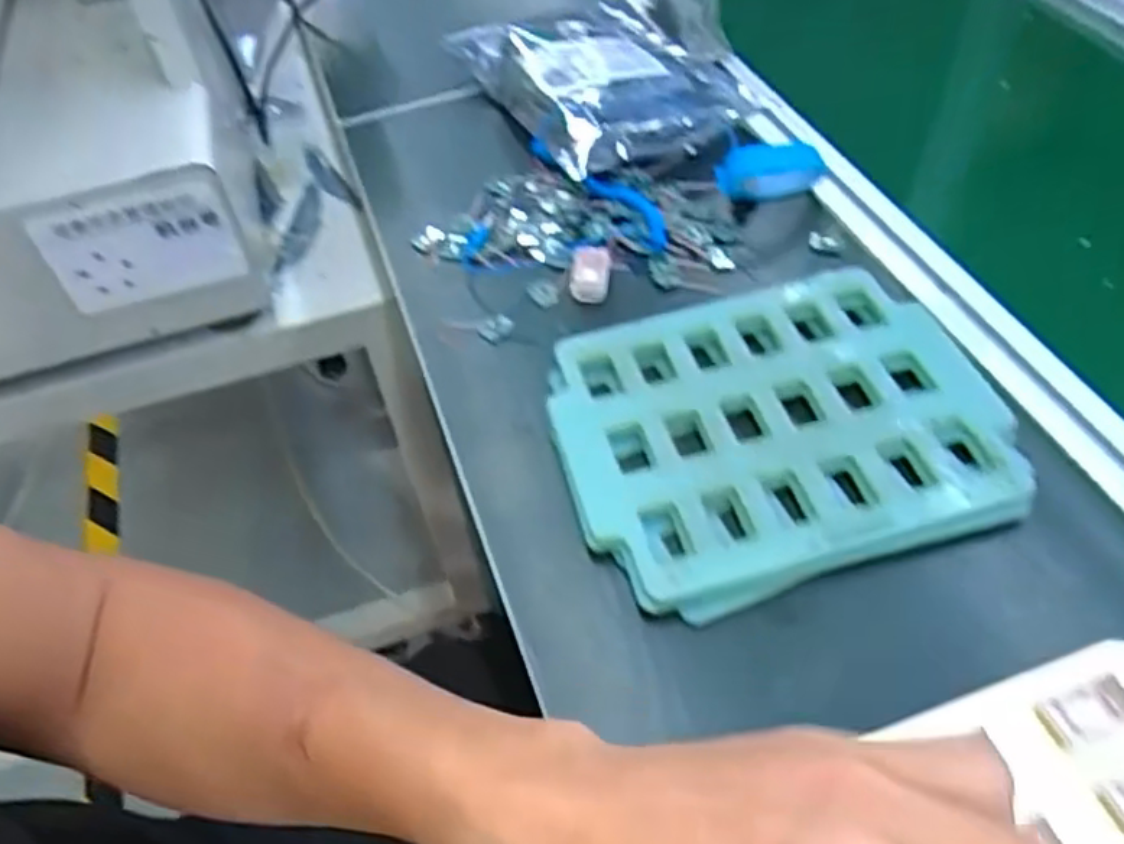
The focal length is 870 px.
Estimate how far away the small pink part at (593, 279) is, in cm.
56.0
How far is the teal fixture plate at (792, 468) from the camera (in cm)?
46.8
